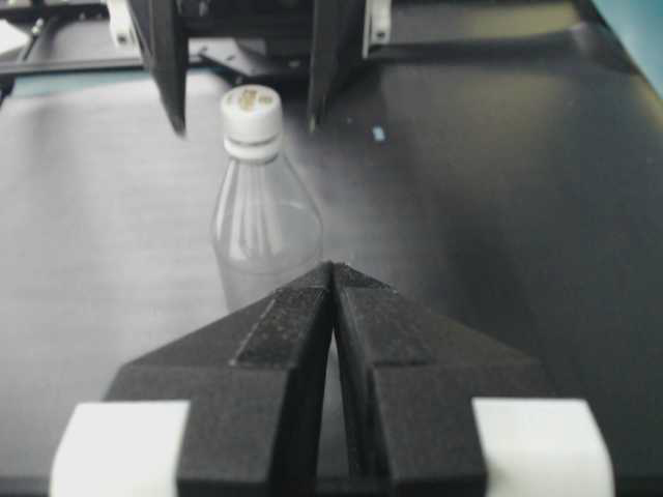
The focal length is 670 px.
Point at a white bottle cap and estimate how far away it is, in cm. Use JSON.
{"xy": [252, 113], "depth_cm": 33.2}
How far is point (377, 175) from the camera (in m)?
0.62
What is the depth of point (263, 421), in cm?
8.0
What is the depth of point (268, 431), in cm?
8.1
